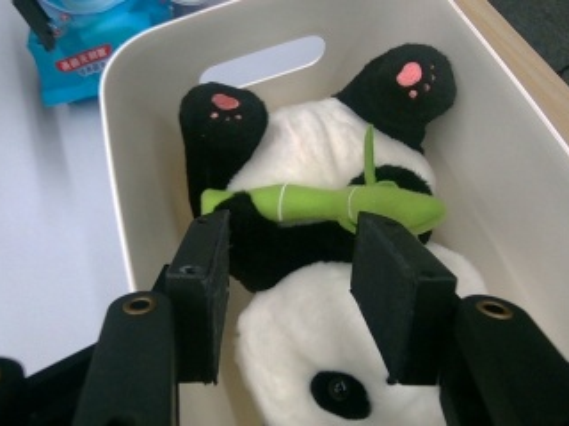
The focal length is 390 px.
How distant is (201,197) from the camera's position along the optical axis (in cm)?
20.3

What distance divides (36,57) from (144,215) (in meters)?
0.234

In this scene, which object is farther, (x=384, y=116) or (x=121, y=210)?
(x=384, y=116)

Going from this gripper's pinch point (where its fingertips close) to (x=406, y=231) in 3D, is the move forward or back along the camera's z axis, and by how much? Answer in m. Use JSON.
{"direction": "back", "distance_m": 0.020}

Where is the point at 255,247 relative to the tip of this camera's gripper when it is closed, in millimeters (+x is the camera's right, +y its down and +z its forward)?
(-15, 11, 83)

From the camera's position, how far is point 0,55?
0.391 meters

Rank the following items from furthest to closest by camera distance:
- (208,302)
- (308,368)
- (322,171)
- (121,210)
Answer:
(322,171) > (308,368) > (121,210) > (208,302)

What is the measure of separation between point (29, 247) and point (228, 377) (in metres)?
0.201

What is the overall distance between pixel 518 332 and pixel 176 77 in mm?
213

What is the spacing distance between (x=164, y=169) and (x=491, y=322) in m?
0.215

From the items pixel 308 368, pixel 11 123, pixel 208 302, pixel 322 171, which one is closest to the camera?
pixel 208 302

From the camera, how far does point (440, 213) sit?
0.502 feet

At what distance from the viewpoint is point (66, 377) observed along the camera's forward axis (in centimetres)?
6.1

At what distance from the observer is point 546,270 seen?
7.89 inches

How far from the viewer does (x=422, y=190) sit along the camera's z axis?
0.205 meters

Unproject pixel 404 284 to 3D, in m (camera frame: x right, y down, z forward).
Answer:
(0.023, 0.014, 0.077)

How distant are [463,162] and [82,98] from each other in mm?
307

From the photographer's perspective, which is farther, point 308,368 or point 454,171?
point 454,171

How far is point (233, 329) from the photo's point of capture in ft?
0.913

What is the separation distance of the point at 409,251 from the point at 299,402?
13.0 cm

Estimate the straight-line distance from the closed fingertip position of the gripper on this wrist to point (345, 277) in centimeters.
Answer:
8.1

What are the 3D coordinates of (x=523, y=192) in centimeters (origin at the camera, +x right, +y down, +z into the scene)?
(11.6, -1.0, 19.7)

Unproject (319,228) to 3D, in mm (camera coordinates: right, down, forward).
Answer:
(17, 8, 199)

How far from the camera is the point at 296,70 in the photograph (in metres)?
0.261

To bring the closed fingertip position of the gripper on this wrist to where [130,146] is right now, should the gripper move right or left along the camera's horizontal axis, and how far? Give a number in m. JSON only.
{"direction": "left", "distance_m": 0.081}

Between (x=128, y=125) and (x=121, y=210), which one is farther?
(x=128, y=125)

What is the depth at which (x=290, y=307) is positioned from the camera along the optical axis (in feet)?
0.608
